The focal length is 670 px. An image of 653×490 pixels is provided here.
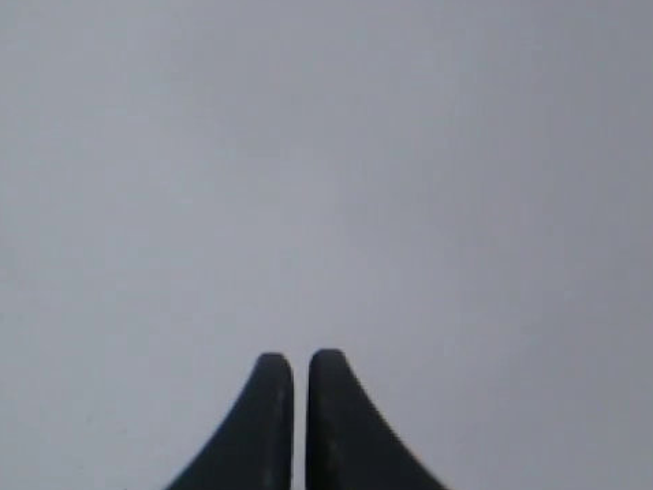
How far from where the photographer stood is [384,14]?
0.645 meters

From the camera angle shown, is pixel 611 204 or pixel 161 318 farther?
pixel 161 318

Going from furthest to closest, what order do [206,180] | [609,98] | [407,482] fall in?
[206,180] > [609,98] > [407,482]

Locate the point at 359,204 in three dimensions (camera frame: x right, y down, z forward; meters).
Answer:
(0.033, -0.041, 0.673)

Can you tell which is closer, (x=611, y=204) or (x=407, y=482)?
(x=407, y=482)

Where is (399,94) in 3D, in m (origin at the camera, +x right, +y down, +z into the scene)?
(0.071, -0.146, 0.652)

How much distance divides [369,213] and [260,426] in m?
0.587

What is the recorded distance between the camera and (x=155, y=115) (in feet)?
2.286

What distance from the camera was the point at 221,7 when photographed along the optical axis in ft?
2.197

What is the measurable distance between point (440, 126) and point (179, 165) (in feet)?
0.888

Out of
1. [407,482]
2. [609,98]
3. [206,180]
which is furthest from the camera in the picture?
[206,180]

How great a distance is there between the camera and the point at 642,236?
24.77 inches

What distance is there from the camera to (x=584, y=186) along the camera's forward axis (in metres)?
0.634

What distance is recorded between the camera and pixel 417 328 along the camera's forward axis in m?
0.677

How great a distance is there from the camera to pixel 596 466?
2.161 feet

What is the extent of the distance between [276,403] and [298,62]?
60.4 centimetres

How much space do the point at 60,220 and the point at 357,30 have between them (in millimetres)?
378

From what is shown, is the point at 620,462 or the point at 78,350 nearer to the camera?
the point at 620,462

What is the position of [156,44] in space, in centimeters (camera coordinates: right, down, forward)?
(-17.6, -20.8, 68.5)

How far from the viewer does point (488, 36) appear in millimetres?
632

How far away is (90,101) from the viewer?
27.77 inches

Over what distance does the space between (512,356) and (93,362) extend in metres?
0.446

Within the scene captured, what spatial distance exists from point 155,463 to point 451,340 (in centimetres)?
35.3
